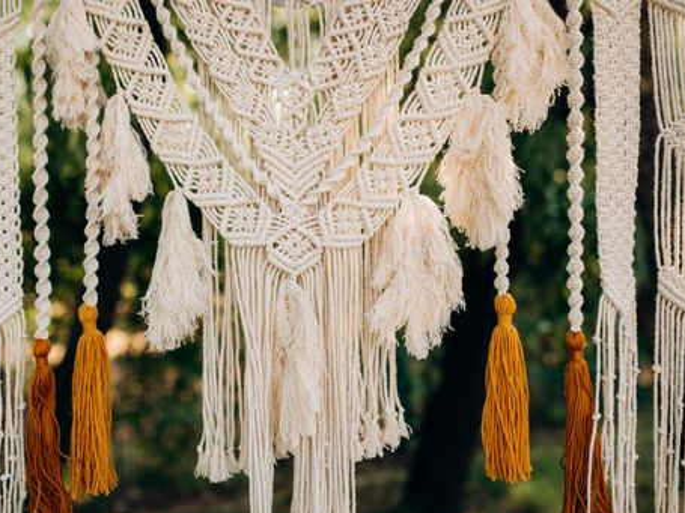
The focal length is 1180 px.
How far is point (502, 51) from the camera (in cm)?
92.2
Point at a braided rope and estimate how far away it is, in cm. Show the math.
Pixel: (91, 191)
Edges: (91, 303), (94, 53)
Apparent size = sqrt((94 - 91)**2 + (303 - 53)**2) = 250 px
Actual size ~ 19.6 cm
Distance from the camera = focal length * actual size / apparent size = 1180 * 19.6 / 250 = 92.5 cm
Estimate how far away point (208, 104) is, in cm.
93.6
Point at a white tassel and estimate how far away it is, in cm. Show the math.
Pixel: (298, 366)
Edges: (292, 279), (295, 450)
Apparent size = sqrt((295 - 292)**2 + (450 - 279)**2) = 171 px
Actual size ~ 13.4 cm
Distance from the camera = focal length * actual size / apparent size = 1180 * 13.4 / 171 = 92.5 cm
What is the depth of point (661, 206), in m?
0.955
